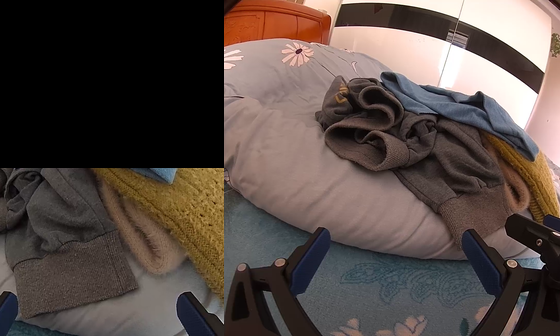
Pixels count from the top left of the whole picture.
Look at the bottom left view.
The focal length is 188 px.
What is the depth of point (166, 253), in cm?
13.3
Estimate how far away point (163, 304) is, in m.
0.135
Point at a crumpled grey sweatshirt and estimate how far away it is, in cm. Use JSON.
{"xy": [60, 224], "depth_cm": 16.1}
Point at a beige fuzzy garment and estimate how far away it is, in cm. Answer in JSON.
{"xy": [143, 230], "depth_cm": 14.0}
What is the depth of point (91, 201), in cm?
15.5
